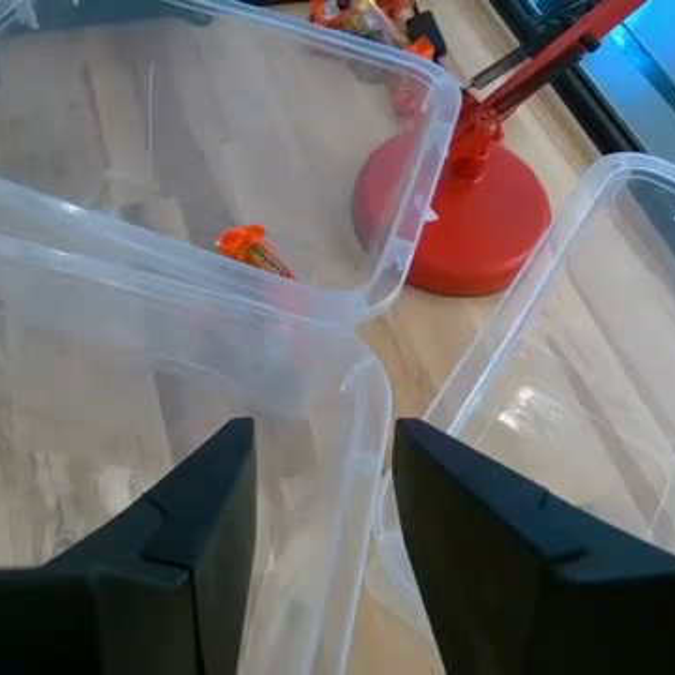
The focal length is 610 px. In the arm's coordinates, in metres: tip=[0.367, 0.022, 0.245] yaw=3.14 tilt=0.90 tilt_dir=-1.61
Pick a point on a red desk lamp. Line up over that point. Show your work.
Red desk lamp: pixel (482, 233)
Spot straight below the gripper: (274, 611)
Gap right in the image ≈ 0.148 m
Gap up in the image ≈ 0.246 m
Image right, in the arm's axes = (cos(yaw), sin(yaw)) = (cos(3.14), sin(3.14)) = (-1.000, 0.002)
Image up, in the arm's axes = (-sin(yaw), cos(yaw)) = (-0.002, -1.000)
Move = gap right × image right + gap up × image up = 0.148 × (-1.000, 0.002) + 0.246 × (-0.002, -1.000) = (-0.148, -0.246) m
New position = tip + move = (0.367, 0.022) + (-0.148, -0.246) = (0.219, -0.224) m
Length of the move = √((-0.148)² + (-0.246)²) = 0.287 m
Already lined up (within 0.02 m)? 0.287 ≥ 0.02, so no
